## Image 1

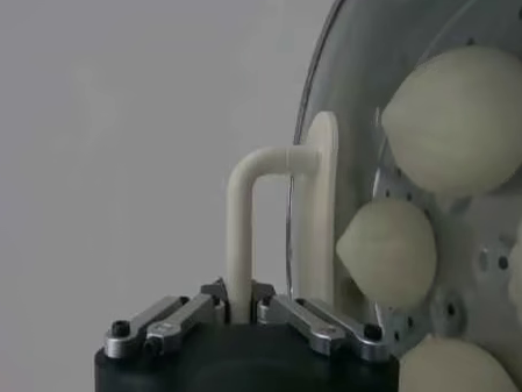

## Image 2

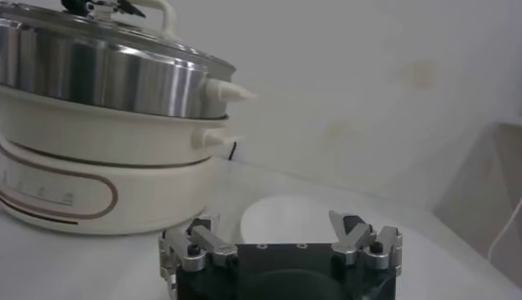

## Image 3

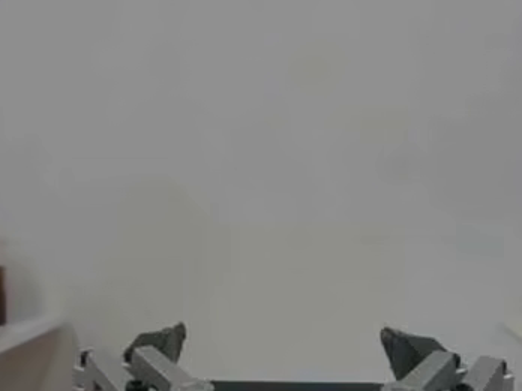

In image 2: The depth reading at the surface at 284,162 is seventy-three centimetres.
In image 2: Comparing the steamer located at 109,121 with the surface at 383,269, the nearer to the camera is the surface at 383,269.
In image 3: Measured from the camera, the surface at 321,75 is seventy-two centimetres away.
